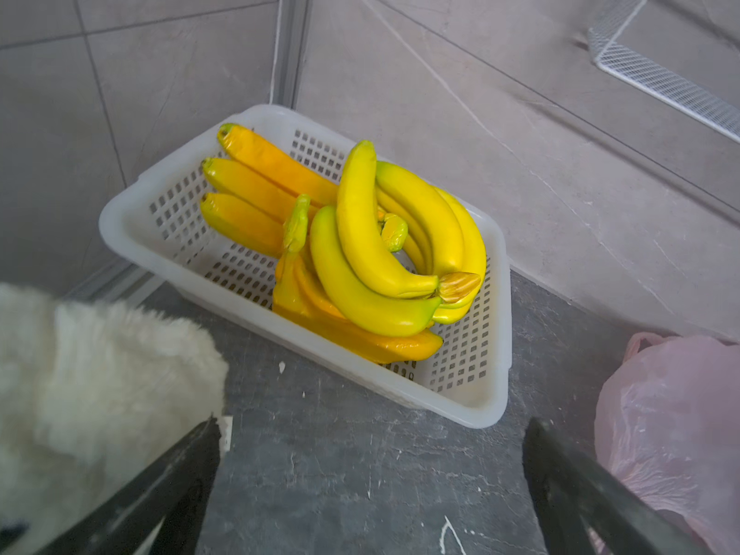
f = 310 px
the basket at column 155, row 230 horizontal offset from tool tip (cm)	left: 18.2
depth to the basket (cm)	26.0
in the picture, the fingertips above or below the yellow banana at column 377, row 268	below
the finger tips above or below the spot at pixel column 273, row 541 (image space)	above
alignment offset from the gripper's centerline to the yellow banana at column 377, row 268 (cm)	right: 0.5; down: 3.2
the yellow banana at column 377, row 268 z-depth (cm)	26.1
